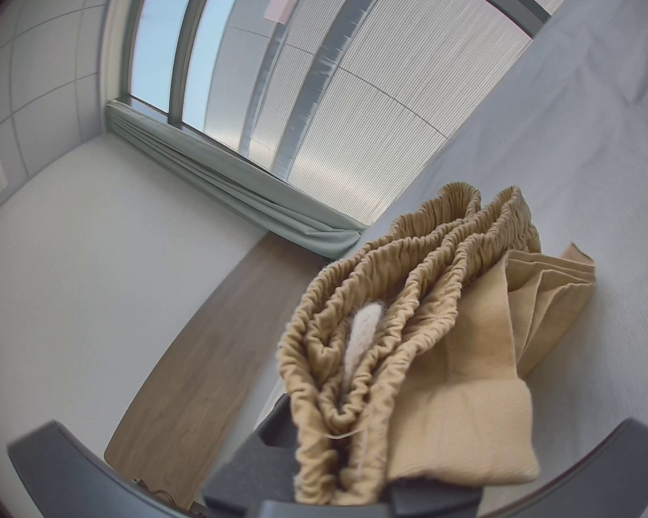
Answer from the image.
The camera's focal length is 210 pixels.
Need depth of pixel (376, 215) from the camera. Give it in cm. 109.3 cm
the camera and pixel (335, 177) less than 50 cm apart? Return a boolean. false
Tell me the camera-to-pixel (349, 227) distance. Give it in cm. 113.4 cm
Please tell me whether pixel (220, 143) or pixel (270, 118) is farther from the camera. pixel (220, 143)
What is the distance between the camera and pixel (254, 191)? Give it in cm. 112.5 cm
